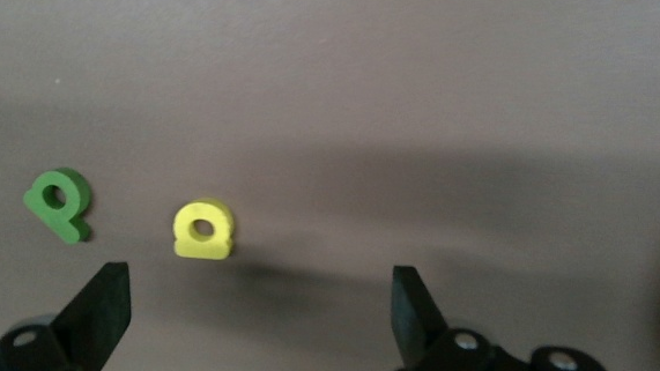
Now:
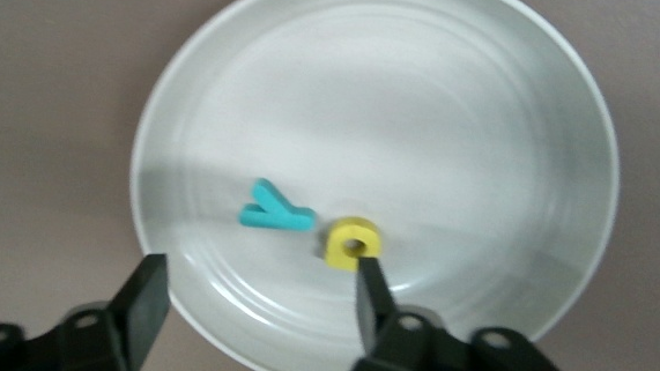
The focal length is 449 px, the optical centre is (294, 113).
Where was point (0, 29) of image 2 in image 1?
[518, 218]
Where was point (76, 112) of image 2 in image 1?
[599, 298]
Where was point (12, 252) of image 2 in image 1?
out of view
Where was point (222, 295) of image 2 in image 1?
out of view
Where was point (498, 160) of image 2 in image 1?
out of view
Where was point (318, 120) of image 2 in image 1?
out of view
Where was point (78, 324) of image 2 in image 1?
on the gripper
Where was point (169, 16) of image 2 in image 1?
out of view
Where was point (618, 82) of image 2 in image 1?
out of view
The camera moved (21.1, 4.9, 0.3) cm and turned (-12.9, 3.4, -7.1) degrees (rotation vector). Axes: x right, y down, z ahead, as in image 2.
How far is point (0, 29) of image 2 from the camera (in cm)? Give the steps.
Match in image 1: (518, 218)
Lens distortion: small
Corrected for the turn = (518, 218) rotated by (12.9, -3.4, 7.1) degrees = (472, 137)
Disparity in x = 472 - 0 = 472 px
Pixels from centre = 472 - 294 = 178 px
Depth = (focal length * move right - pixels from centre * move ahead) / disparity = (449 * 21.1 - 178 * 0.3) / 472 = (9473.9 - 53.4) / 472 = 9420.5 / 472 = 20.0 cm
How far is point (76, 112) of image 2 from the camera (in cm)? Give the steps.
Match in image 1: (599, 298)
Lens distortion: small
Corrected for the turn = (599, 298) rotated by (12.9, -3.4, 7.1) degrees = (526, 214)
Disparity in x = 526 - 76 = 450 px
Pixels from centre = 526 - 294 = 232 px
Depth = (focal length * move right - pixels from centre * move ahead) / disparity = (449 * 21.1 - 232 * 0.3) / 450 = (9473.9 - 69.6) / 450 = 9404.3 / 450 = 20.9 cm
